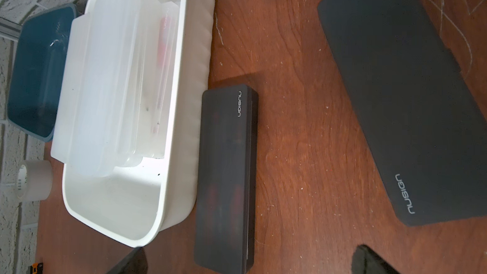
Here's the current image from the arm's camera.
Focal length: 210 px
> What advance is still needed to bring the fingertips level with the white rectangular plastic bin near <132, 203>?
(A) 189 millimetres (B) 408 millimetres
A
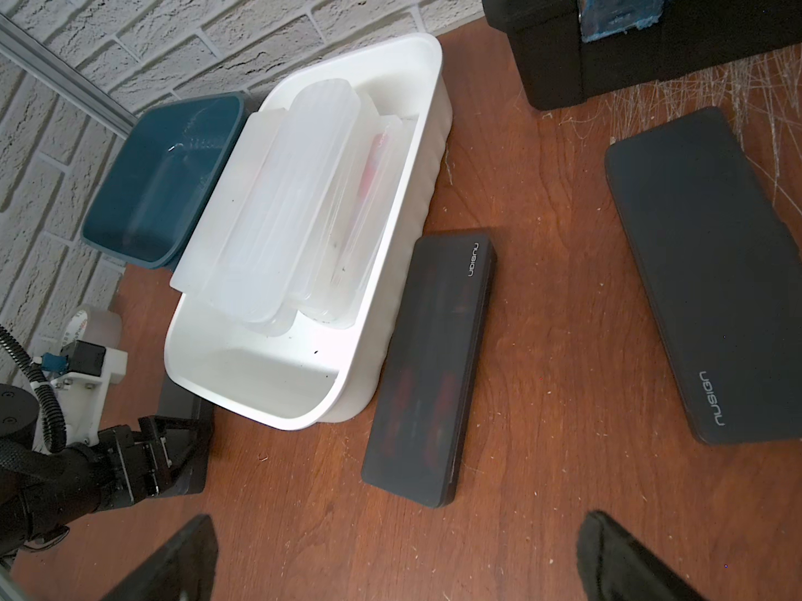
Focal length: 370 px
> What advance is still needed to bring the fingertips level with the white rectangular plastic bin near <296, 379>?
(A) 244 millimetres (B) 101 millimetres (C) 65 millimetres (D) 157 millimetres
A
